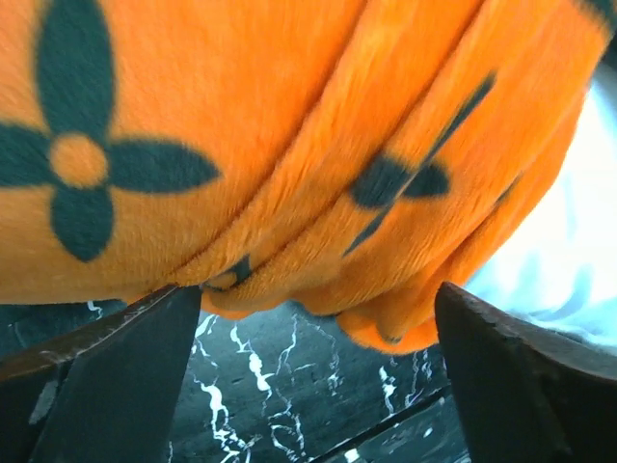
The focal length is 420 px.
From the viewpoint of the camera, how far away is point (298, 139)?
0.112 metres

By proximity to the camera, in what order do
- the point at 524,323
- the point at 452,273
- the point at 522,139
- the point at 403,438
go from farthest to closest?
the point at 403,438
the point at 452,273
the point at 522,139
the point at 524,323

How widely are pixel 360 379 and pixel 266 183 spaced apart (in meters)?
0.249

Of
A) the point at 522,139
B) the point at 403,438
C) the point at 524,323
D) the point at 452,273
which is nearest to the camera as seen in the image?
the point at 524,323

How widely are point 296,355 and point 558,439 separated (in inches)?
9.68

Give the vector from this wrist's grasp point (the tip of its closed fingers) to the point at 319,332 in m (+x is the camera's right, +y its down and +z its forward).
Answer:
(0.006, 0.055, 0.158)

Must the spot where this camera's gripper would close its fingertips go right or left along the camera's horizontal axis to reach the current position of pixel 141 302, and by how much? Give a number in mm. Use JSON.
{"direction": "left", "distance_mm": 49}

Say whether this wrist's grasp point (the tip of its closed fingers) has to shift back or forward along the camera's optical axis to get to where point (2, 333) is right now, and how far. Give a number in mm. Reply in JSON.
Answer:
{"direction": "forward", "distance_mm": 81}

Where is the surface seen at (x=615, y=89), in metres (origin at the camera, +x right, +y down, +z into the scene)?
(0.120, -0.056, 0.158)

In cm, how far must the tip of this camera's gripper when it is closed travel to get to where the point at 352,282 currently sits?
1.5

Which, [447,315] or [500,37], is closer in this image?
[500,37]

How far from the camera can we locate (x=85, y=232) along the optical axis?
0.116 metres

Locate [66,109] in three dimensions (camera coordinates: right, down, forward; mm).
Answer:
(-58, -29, 100)

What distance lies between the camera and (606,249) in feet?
0.595

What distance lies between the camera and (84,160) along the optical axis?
107 mm

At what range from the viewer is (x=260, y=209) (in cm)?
12.0

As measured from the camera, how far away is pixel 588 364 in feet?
0.233

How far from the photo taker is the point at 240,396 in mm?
286

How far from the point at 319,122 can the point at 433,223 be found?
0.179 ft

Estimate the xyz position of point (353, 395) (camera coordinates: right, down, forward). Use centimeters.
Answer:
(3.5, 12.8, 32.2)

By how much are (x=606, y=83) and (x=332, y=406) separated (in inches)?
10.48

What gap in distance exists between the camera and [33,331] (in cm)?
23.6

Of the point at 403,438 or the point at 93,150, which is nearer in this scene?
the point at 93,150

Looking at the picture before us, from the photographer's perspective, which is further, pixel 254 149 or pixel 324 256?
pixel 324 256

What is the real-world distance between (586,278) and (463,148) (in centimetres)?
11.5

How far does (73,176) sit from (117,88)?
2.6 cm

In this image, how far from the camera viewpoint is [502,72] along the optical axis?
0.375ft
